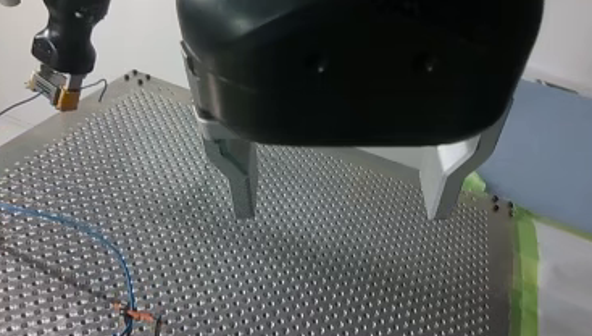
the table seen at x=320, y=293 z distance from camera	64.8 cm.
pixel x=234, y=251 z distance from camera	67.8 cm.
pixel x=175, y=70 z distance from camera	154.1 cm.
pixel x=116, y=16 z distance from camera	150.4 cm.
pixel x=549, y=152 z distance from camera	109.0 cm.
